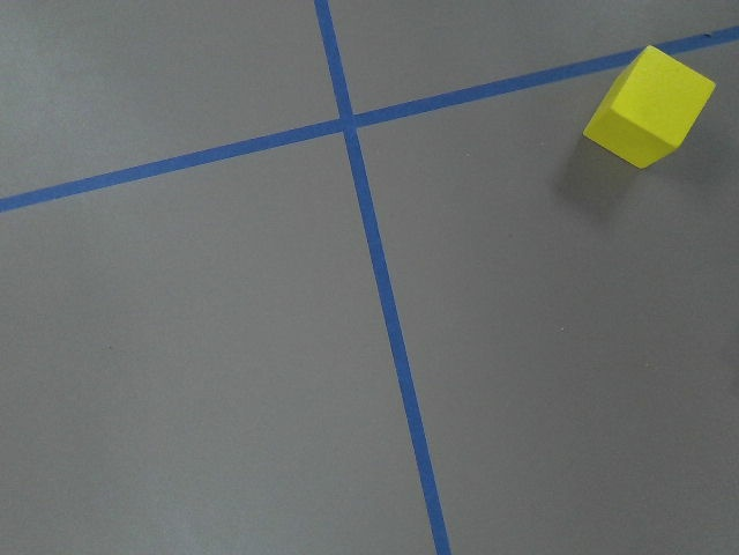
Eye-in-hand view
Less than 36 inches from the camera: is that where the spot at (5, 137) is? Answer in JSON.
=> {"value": true}
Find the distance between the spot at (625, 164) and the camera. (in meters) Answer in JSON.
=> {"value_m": 0.390}
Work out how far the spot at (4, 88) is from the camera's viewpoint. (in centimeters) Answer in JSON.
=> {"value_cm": 41.6}
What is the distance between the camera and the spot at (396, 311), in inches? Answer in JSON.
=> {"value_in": 15.6}
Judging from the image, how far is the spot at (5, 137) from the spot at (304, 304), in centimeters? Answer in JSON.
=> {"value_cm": 26.9}
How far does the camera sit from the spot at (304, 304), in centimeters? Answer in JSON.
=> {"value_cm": 39.9}
